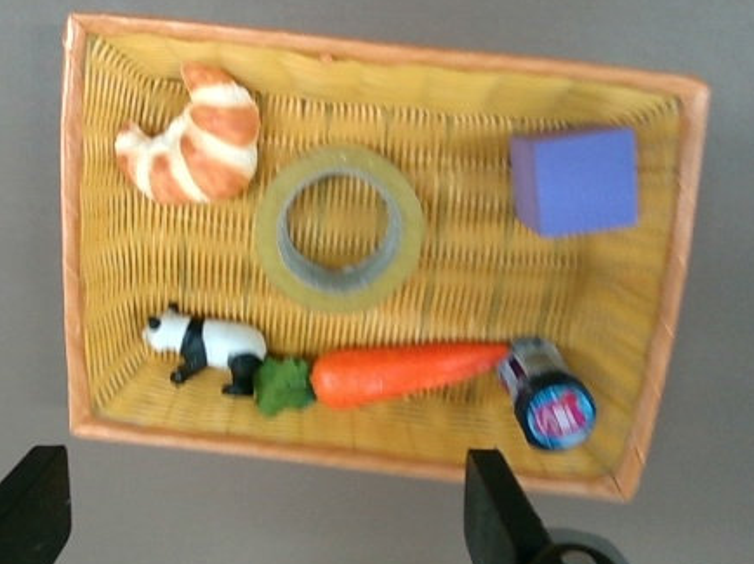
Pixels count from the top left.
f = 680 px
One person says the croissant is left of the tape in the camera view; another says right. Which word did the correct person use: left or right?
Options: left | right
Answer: left
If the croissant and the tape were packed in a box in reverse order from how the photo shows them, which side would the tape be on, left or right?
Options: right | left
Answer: left
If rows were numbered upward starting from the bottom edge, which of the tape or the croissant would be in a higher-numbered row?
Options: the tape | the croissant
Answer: the croissant
